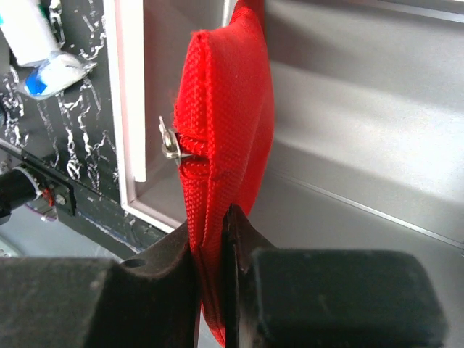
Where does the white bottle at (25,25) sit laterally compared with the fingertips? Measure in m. 0.203 m left
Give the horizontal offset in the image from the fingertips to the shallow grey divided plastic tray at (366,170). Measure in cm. 12.0 cm right
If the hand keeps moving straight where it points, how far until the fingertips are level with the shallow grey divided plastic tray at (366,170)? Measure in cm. 6.9 cm
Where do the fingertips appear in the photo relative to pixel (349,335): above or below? above
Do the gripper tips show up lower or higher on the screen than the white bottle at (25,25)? lower
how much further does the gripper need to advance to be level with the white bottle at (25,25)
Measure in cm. 22.8 cm
